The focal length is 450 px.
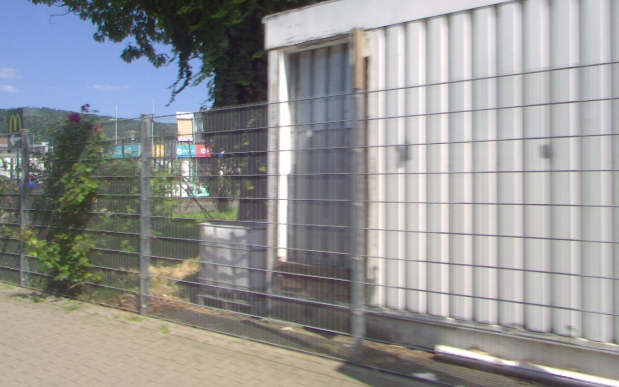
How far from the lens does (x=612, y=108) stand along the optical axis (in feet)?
9.83

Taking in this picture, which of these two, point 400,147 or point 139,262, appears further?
point 139,262

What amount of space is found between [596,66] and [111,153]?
4976 millimetres

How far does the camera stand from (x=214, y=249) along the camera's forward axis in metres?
5.07

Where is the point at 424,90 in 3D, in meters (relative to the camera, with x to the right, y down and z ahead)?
(0.95, -0.82, 3.72)

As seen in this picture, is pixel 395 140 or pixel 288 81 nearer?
pixel 395 140

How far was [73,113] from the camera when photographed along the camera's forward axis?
5336 millimetres

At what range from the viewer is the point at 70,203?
5.30m

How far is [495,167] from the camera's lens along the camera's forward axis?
11.1 ft

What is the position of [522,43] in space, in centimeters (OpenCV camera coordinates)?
(159, -108, 333)

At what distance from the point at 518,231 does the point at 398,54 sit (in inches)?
66.9

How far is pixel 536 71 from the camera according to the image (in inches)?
129

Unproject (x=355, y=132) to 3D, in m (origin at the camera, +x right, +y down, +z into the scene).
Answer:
(0.36, -0.45, 3.48)

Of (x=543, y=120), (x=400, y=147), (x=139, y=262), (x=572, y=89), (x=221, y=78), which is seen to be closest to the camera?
(x=572, y=89)

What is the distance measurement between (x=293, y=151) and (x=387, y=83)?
1.16 meters

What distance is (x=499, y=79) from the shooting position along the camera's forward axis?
3442 mm

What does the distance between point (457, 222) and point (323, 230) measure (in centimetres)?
132

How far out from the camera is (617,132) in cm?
303

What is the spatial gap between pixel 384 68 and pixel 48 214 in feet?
16.0

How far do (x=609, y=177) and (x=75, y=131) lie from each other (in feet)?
18.7

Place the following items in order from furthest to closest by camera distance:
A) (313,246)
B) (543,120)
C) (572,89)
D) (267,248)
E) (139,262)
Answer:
(139,262), (267,248), (313,246), (543,120), (572,89)

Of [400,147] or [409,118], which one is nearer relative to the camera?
[409,118]

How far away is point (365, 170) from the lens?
364 centimetres
